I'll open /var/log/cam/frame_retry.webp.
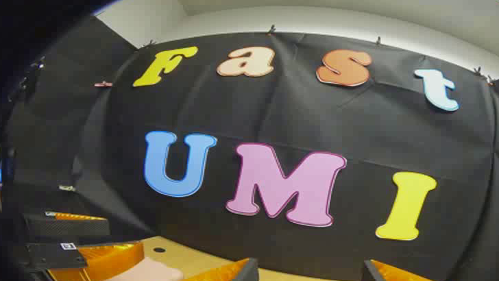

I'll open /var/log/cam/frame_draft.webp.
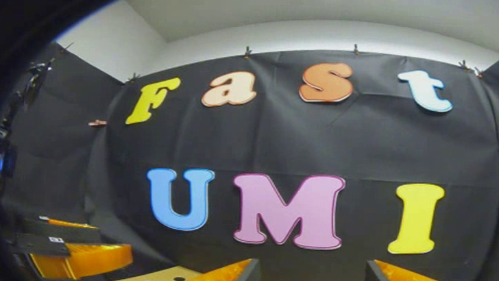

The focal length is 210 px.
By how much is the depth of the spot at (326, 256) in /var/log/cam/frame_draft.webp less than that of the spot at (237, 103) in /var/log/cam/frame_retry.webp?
23.9 cm.
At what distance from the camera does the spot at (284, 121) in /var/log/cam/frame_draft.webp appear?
68.2 cm.
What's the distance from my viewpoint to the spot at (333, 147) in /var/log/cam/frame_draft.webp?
60.0 cm.
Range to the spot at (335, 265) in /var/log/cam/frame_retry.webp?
54.6 cm.
